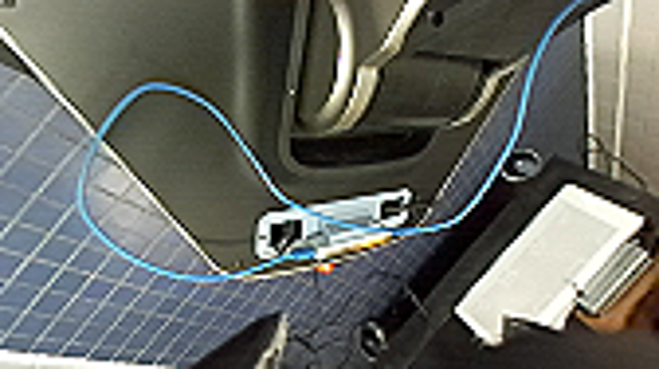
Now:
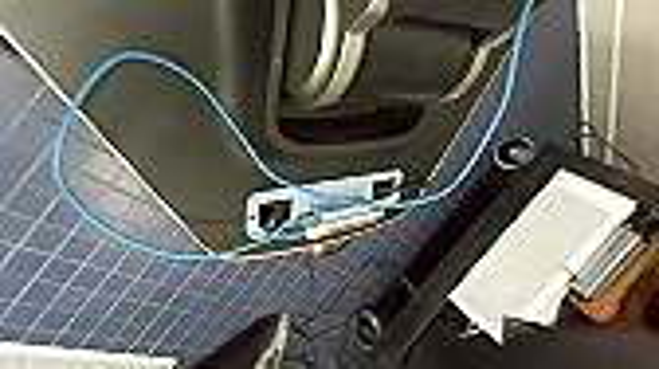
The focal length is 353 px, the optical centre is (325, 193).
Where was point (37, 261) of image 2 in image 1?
[47, 272]
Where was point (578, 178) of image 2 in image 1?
[587, 194]
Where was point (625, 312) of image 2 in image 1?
[633, 327]
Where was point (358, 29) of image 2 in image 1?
[373, 64]
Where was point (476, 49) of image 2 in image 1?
[486, 77]
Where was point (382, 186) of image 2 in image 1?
[390, 206]
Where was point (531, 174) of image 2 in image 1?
[537, 188]
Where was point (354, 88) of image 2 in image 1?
[369, 115]
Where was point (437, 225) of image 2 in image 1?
[442, 237]
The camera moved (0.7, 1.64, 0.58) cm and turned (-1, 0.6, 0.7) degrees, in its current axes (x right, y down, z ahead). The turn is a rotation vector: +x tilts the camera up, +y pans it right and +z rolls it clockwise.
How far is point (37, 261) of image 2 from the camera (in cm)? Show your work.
In image 1: (47, 272)
Lens distortion: small
With the camera's turn undone = (47, 272) rotated by (1, -0.6, -0.7) degrees = (43, 270)
Shift in y = 270 - 261 = 9 px, too small to triangulate
Depth by eye ~ 59.4 cm
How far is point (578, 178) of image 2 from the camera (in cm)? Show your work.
In image 1: (587, 194)
Lens distortion: small
With the camera's turn undone = (587, 194) rotated by (1, -0.6, -0.7) degrees = (581, 185)
Shift in y = 185 - 178 = 7 px, too small to triangulate
Depth by eye ~ 106.1 cm
